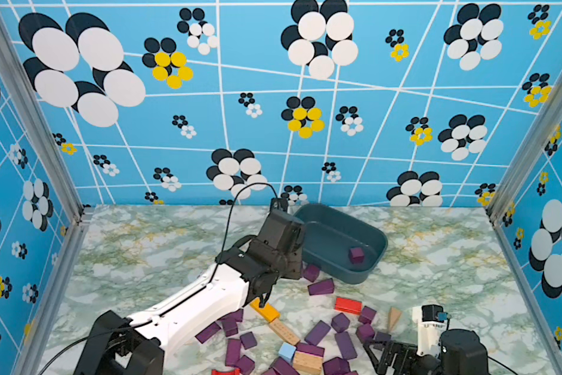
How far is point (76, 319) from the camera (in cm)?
101.7
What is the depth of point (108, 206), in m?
1.244
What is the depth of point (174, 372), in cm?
93.1
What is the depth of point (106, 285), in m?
1.080
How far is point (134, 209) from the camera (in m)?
1.241
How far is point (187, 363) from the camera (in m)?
0.950
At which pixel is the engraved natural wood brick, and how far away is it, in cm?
(281, 331), 98.0 cm
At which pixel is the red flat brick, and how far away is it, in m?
(352, 306), 1.014 m
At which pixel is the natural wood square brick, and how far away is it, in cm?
(303, 362), 91.8 cm
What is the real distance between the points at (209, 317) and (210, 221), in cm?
64.2
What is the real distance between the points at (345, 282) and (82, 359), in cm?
70.5
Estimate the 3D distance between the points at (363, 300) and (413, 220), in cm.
31.3
